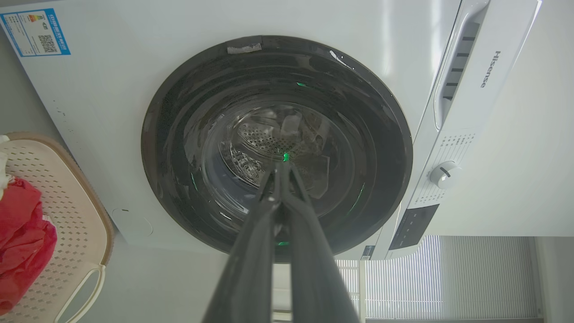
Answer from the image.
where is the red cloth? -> the red cloth is in the basket.
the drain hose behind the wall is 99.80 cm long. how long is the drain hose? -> 99.80 cm
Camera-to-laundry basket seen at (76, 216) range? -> 40.5 cm
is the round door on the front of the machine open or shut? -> the round door is shut.
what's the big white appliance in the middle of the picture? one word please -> washer
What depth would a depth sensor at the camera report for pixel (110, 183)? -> 52.1 cm
